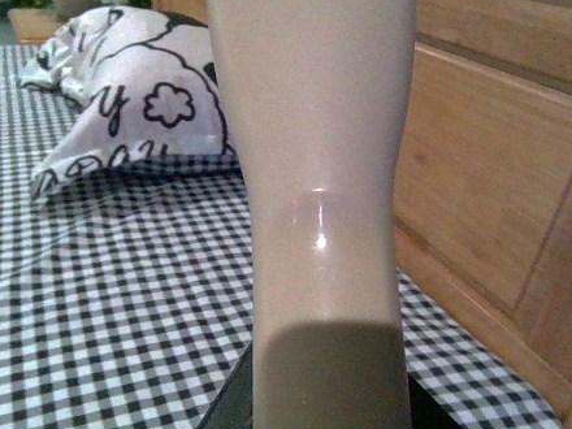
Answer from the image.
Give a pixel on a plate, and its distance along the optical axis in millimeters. not in frame
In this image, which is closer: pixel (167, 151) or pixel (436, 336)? pixel (436, 336)
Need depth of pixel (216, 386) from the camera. ~426 millimetres
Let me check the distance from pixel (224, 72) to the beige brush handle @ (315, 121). ~24 millimetres
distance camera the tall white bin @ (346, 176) can't see any tall white bin
